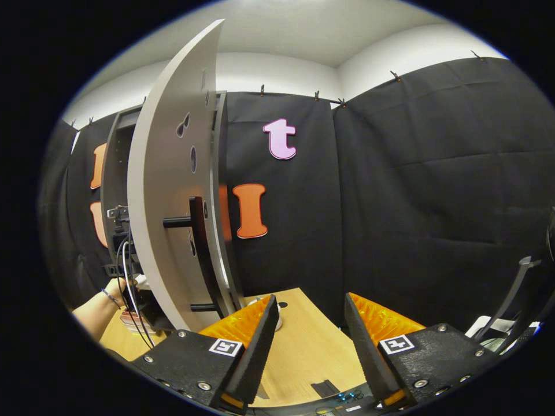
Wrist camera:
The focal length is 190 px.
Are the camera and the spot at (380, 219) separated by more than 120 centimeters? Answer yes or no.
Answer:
no
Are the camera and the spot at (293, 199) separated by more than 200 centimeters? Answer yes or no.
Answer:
no
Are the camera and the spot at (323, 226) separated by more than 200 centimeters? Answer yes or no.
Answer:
no
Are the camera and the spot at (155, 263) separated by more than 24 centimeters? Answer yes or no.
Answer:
no
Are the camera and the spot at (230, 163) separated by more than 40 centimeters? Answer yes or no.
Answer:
yes
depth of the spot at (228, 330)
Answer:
8.7 centimeters
